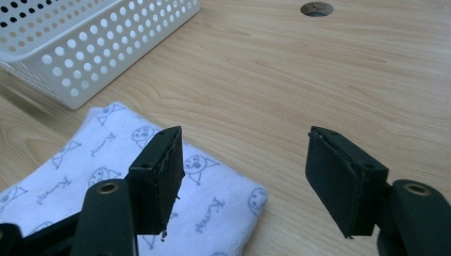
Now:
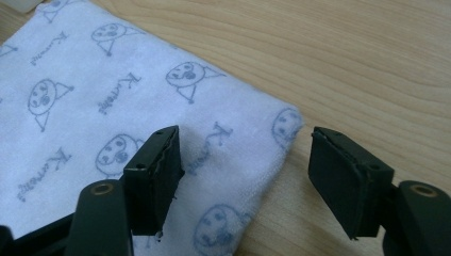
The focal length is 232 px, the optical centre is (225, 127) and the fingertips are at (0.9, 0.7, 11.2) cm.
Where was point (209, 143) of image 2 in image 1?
[210, 210]
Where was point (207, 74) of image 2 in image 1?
[208, 164]
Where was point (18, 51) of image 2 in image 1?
[82, 146]
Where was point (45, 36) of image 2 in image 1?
[99, 136]
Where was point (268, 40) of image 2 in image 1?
[249, 133]
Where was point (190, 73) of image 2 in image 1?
[197, 163]
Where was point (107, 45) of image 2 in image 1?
[143, 143]
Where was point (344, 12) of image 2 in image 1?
[299, 112]
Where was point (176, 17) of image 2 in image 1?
[185, 115]
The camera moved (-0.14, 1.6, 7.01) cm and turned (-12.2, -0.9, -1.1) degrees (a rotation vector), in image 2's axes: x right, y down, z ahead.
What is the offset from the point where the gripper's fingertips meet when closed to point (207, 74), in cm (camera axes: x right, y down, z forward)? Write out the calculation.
In image 1: (208, 164)
Lens distortion: small
Corrected for the turn = (208, 164) rotated by (12.2, 0.9, 1.1) degrees = (212, 114)
Parallax in y = 114 − 74 = 40 px
Pixels from centre = 114 − 127 = -13 px
Depth = (focal length × move down − pixels from centre × move ahead) ÷ parallax = (232 × 1.6 − (-13) × 7.01) ÷ 40 = (371.2 − (-91.13)) ÷ 40 = 462.33 ÷ 40 = 11.6 cm
Right of the camera = (x − centre x) × depth ÷ focal length = (207 − 225) × 11.6 ÷ 232 = -0.9 cm
Down from the camera = (y − centre y) × depth ÷ focal length = (74 − 127) × 11.6 ÷ 232 = -2.6 cm
Offset = (right, down, depth) − fingertips = (-0.9, -2.6, 11.6) − (0.9, 0.7, 11.2) = (-1.8, -3.3, 0.4) cm
Would closing now pinch that exact spot? no
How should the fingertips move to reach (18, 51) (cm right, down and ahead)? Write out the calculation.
In image 1: (82, 146)
Lens distortion: small
Corrected for the turn = (82, 146) rotated by (12.2, 0.9, 1.1) degrees = (86, 94)
Parallax in x = 86 − 18 = 68 px
Pixels from centre = 86 − 225 = -139 px
Depth = (focal length × move right − pixels from centre × move ahead) ÷ parallax = (232 × (-0.14) − (-139) × 7.01) ÷ 68 = (-32.48 − (-974.39)) ÷ 68 = 941.91 ÷ 68 = 13.9 cm
Right of the camera = (x − centre x) × depth ÷ focal length = (18 − 225) × 13.9 ÷ 232 = -12.4 cm
Down from the camera = (y − centre y) × depth ÷ focal length = (51 − 127) × 13.9 ÷ 232 = -4.6 cm
Offset = (right, down, depth) − fingertips = (-12.4, -4.6, 13.9) − (0.9, 0.7, 11.2) = (-13.3, -5.3, 2.7) cm
Would closing now pinch that exact spot? no
